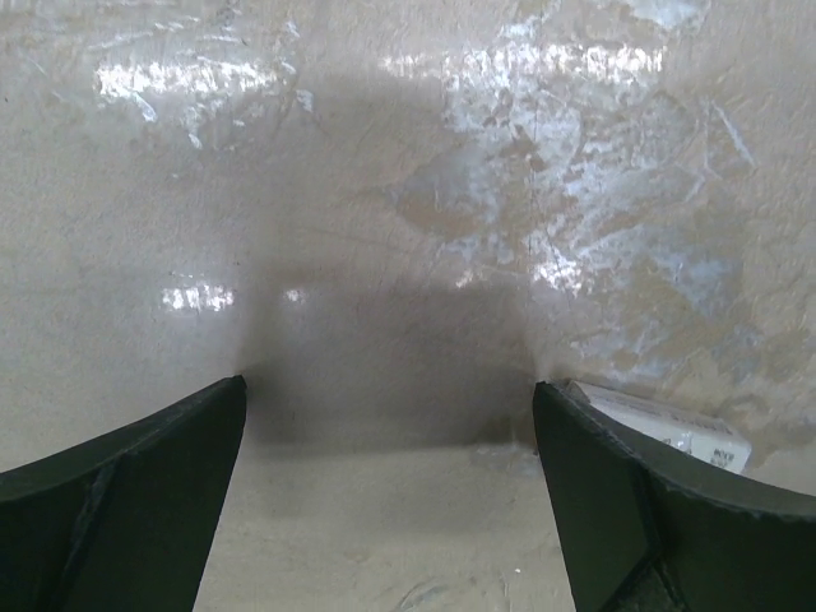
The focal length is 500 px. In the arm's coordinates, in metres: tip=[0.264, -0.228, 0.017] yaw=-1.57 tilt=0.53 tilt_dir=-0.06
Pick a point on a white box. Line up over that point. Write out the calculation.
White box: pixel (706, 439)
Spot straight below the gripper: (388, 384)
Error right in the image ≈ 0.094 m
Error up in the image ≈ -0.011 m
Image right, in the arm's axes = (cos(yaw), sin(yaw)) = (cos(-1.57), sin(-1.57)) = (0.001, -1.000)
Image up, in the arm's axes = (-sin(yaw), cos(yaw)) = (1.000, 0.001)
Move = error right · image right + error up · image up = 0.094 · (0.001, -1.000) + (-0.011) · (1.000, 0.001) = (-0.011, -0.094) m
Goal = tip + move = (0.264, -0.228) + (-0.011, -0.094) = (0.253, -0.322) m
Length of the move = √((-0.011)² + (-0.094)²) = 0.095 m
Lined up to begin with (within 0.02 m)? 0.095 ≥ 0.02, so no
